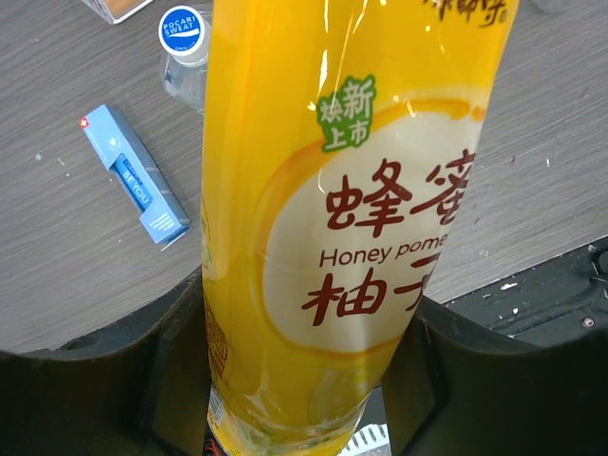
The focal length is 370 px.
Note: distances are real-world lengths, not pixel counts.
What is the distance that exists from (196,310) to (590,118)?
1.471 ft

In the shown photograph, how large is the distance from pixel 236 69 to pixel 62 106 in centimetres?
48.8

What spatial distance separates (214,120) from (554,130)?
43.1cm

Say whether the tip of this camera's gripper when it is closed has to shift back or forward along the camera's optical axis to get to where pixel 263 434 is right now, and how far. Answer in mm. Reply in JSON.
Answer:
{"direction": "back", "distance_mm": 47}

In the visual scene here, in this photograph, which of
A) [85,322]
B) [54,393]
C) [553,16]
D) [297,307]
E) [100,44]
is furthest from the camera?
[85,322]

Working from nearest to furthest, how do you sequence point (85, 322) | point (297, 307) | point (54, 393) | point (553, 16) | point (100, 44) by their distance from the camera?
point (54, 393)
point (297, 307)
point (553, 16)
point (100, 44)
point (85, 322)

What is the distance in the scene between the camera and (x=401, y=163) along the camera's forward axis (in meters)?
0.060

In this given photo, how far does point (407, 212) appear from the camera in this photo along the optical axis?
6.6cm

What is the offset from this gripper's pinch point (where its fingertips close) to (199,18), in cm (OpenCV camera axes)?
(-5.9, -14.4, 7.0)

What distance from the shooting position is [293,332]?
0.255 ft

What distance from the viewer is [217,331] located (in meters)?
0.093

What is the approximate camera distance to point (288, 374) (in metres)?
0.085

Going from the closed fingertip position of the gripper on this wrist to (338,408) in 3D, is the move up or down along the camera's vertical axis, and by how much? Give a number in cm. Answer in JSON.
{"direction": "down", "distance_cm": 2.8}

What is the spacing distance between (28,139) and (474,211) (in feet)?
1.731

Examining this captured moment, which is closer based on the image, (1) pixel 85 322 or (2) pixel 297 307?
(2) pixel 297 307

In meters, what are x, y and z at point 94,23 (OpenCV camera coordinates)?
(-0.244, -0.240, 0.428)

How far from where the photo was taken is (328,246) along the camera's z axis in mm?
66

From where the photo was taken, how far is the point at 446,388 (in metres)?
0.070

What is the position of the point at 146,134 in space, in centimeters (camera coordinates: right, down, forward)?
(-18.4, -11.1, 43.2)

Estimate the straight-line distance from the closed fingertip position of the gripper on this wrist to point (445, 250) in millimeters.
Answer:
302

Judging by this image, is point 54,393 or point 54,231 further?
point 54,231

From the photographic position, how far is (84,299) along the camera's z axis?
0.456 metres

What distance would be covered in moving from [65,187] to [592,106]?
23.45 inches

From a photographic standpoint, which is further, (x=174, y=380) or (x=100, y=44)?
(x=100, y=44)

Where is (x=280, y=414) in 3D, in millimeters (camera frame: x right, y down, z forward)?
(-6, 47, 95)

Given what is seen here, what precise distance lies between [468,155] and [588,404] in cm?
4.1

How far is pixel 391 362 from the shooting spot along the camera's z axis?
0.109m
